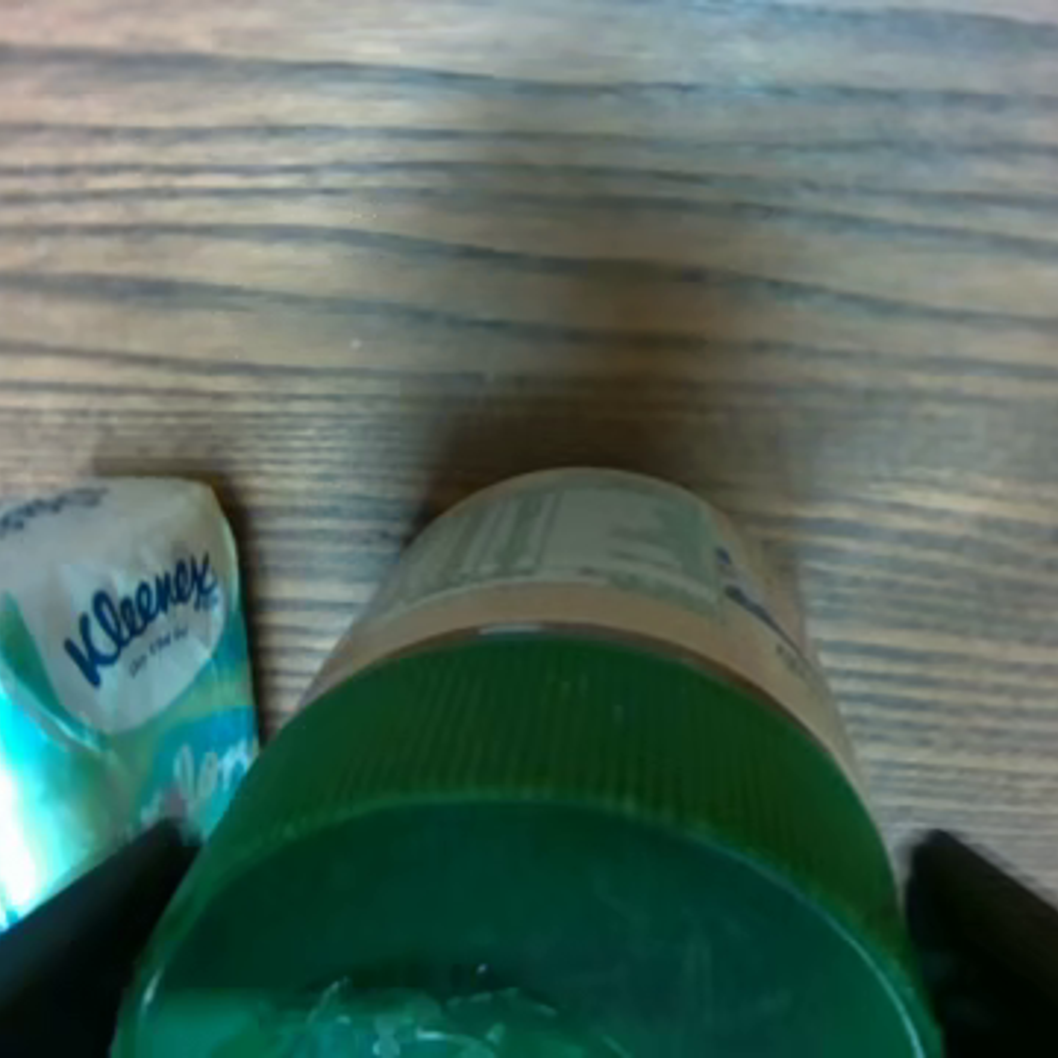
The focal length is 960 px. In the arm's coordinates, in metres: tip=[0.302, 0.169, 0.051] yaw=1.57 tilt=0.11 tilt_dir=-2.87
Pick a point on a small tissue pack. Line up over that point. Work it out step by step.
Small tissue pack: at (45, 706)
Spot straight below the gripper: (592, 627)
Offset right in the picture: about -0.060 m
Offset up in the picture: about 0.010 m (as if seen from straight overhead; perspective puts the point's pixel below the landing spot)
Picture right, in the arm's axes = (cos(yaw), sin(yaw)) = (cos(1.57), sin(1.57)) = (0.001, 1.000)
Picture up, in the arm's axes = (-sin(yaw), cos(yaw)) = (-1.000, 0.001)
Move = offset right * picture right + offset up * picture up = -0.060 * (0.001, 1.000) + 0.010 * (-1.000, 0.001) = (-0.010, -0.060) m
New position = tip + move = (0.302, 0.169) + (-0.010, -0.060) = (0.292, 0.109) m
Length of the move = sqrt((-0.010)^2 + (-0.060)^2) = 0.061 m
Lined up to begin with (within 0.02 m)? 0.061 >= 0.02, so no
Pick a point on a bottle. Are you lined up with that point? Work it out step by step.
Bottle: at (533, 886)
Spot straight below the gripper: (592, 627)
Offset right in the picture: about -0.002 m
Offset up in the picture: about 0.019 m (as if seen from straight overhead; perspective puts the point's pixel below the landing spot)
Picture right, in the arm's axes = (cos(yaw), sin(yaw)) = (cos(1.57), sin(1.57)) = (0.001, 1.000)
Picture up, in the arm's axes = (-sin(yaw), cos(yaw)) = (-1.000, 0.001)
Move = offset right * picture right + offset up * picture up = -0.002 * (0.001, 1.000) + 0.019 * (-1.000, 0.001) = (-0.019, -0.002) m
New position = tip + move = (0.302, 0.169) + (-0.019, -0.002) = (0.283, 0.167) m
Length of the move = sqrt((-0.019)^2 + (-0.002)^2) = 0.019 m
Lined up (within 0.02 m)? 0.019 < 0.02, so yes
